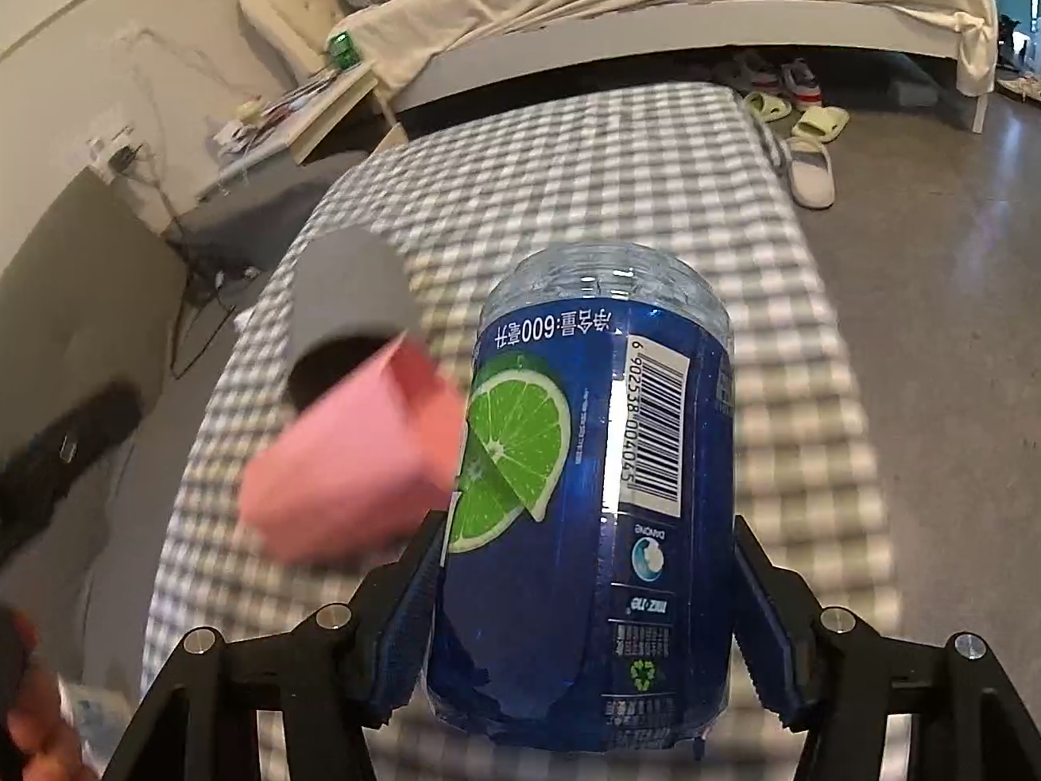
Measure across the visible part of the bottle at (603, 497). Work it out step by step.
Real size: about 5.8 cm
Endpoints: (458, 488), (732, 506)
Size in pixels = sqrt((732 - 458)^2 + (506 - 488)^2) = 275 px
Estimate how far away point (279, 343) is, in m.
0.293
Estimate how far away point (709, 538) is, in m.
0.093
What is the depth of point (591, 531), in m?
0.084
